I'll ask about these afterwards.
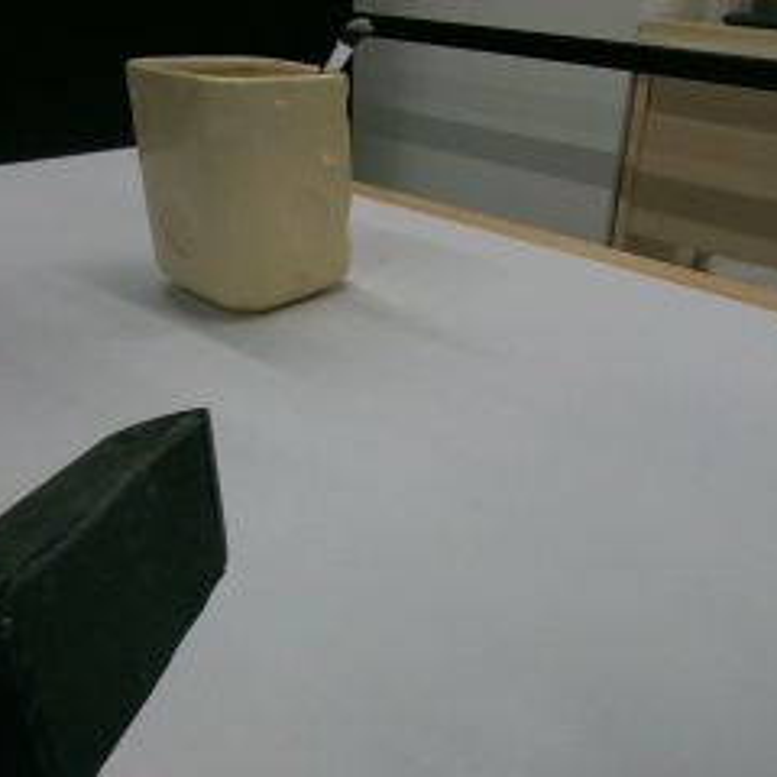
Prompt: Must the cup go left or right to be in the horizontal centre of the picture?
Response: right

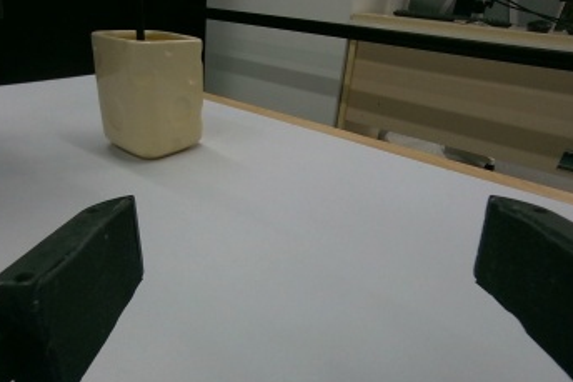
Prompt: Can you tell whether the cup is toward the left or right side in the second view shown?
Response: left

